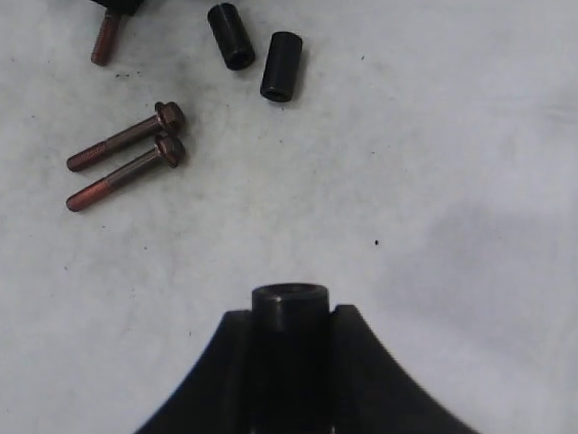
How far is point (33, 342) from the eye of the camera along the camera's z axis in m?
0.272

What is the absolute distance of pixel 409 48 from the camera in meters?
0.263

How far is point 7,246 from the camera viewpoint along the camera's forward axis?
11.22 inches

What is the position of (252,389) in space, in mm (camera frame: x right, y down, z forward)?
(-7, 35, 104)

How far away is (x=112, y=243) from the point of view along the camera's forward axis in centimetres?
27.4

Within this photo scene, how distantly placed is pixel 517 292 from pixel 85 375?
0.215m

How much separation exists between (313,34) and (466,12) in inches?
3.19

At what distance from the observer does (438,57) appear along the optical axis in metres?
0.260

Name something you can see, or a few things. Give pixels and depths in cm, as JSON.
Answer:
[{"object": "black sleeve", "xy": [292, 377], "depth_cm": 10.5}]

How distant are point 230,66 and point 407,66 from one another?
3.75 inches

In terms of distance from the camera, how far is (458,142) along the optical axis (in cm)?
25.0

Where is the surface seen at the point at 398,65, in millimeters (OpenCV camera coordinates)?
(57, -80, 263)

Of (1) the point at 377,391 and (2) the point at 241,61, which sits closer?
(1) the point at 377,391

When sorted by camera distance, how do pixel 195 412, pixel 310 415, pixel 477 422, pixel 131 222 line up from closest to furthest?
pixel 195 412 < pixel 310 415 < pixel 477 422 < pixel 131 222

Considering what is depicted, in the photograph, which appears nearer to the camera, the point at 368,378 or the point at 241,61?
the point at 368,378

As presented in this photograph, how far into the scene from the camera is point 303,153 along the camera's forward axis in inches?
10.41

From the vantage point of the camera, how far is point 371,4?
272mm

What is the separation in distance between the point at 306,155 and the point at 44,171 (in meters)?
0.152
